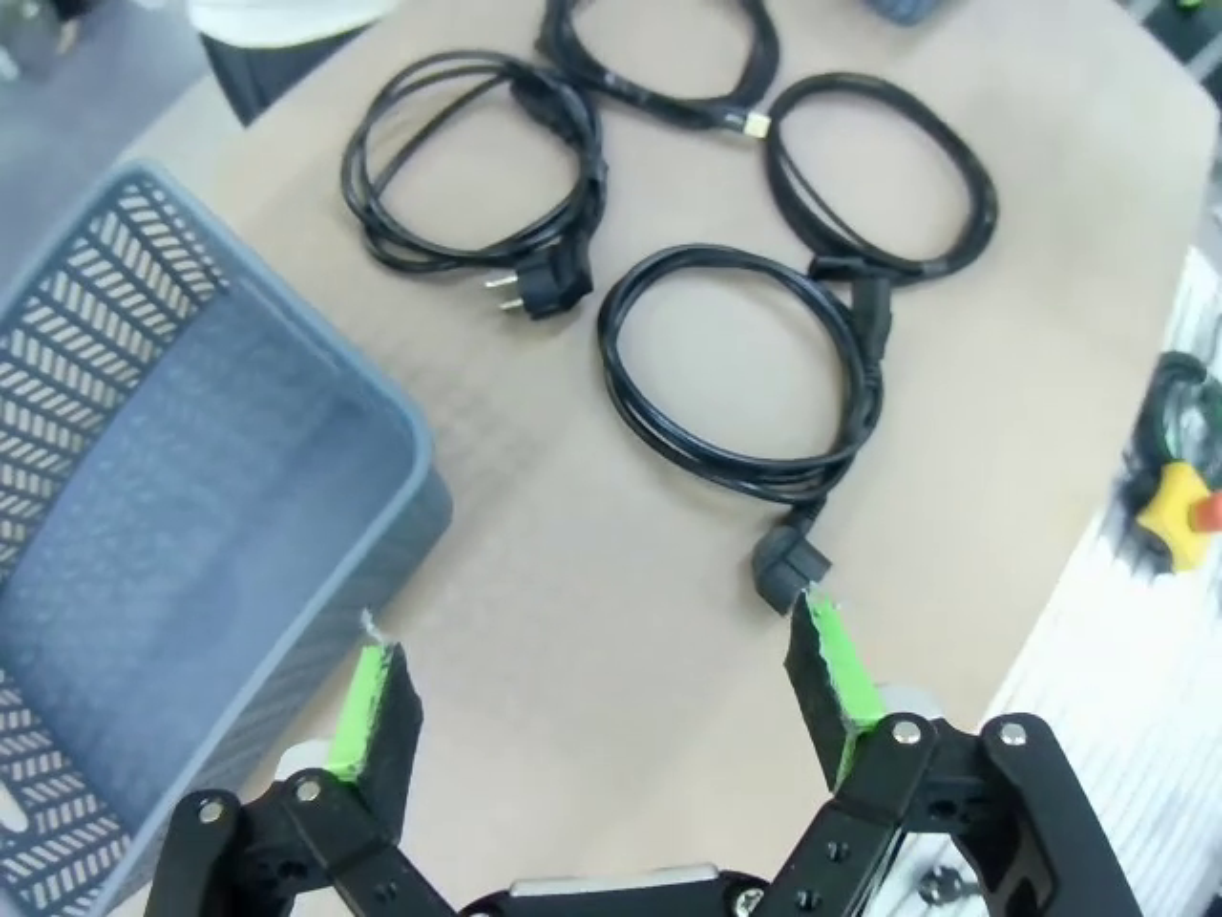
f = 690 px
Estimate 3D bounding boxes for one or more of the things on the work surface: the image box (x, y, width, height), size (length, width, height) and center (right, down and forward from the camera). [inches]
coiled black cable: [340, 50, 267, 267]; [8.4, 6.1, 1.4]; [-3.1, -6.9, 14.7] in
coiled black cable: [598, 245, 284, 277]; [6.2, 5.1, 0.7]; [2.7, -2.0, 14.4] in
coiled black cable: [766, 73, 233, 212]; [6.5, 5.9, 0.7]; [7.0, -7.1, 15.8] in

